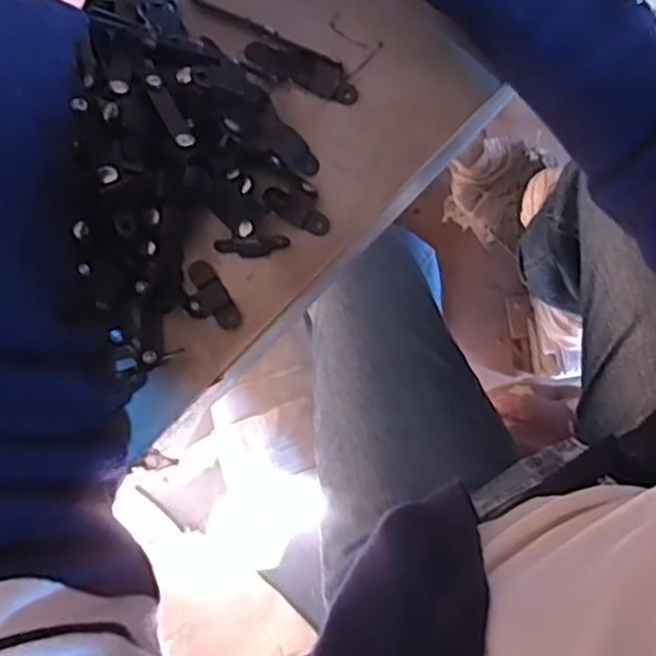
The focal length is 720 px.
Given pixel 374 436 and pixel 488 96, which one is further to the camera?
pixel 374 436

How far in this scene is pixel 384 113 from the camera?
0.338 meters

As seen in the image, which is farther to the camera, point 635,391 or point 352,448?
point 352,448

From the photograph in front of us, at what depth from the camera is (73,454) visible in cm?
29.1

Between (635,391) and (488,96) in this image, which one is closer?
(488,96)

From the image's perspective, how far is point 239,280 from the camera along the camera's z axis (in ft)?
1.111

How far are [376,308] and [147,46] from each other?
0.337m

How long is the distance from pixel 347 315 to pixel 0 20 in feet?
1.361

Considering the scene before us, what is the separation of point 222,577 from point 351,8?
0.951 m

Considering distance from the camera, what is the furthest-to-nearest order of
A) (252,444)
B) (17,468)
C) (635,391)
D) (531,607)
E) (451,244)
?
(451,244) → (252,444) → (635,391) → (17,468) → (531,607)

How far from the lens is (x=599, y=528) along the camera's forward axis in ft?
0.974

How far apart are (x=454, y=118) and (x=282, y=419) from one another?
73.2 cm

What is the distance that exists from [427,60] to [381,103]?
0.104ft

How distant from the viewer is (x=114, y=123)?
0.307 meters

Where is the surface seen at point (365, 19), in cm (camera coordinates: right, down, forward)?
(1.9, -15.6, 34.5)

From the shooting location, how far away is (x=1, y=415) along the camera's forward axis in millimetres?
265

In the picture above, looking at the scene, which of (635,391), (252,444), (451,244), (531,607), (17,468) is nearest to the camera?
(531,607)

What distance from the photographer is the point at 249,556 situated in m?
1.153

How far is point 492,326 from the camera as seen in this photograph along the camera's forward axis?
3.710 feet

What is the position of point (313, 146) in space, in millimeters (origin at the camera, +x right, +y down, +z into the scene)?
(-7, -88, 341)

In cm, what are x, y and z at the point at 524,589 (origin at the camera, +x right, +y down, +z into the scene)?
(7.1, 9.3, 26.3)

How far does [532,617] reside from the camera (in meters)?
0.245

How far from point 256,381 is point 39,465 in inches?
29.56
